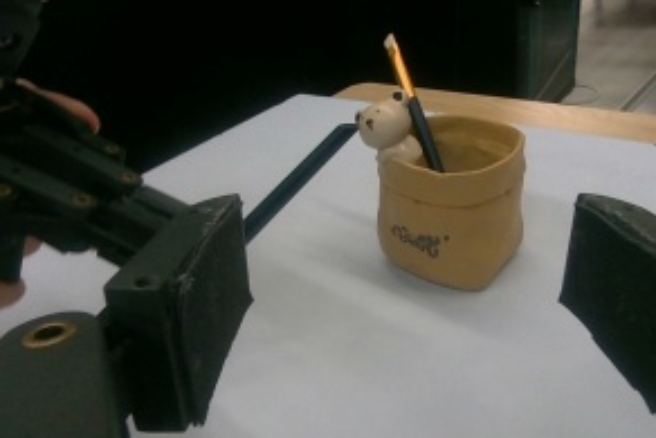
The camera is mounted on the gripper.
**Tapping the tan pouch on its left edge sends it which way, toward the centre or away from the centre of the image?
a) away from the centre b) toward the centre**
a)

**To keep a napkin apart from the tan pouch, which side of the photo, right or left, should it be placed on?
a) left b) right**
a)

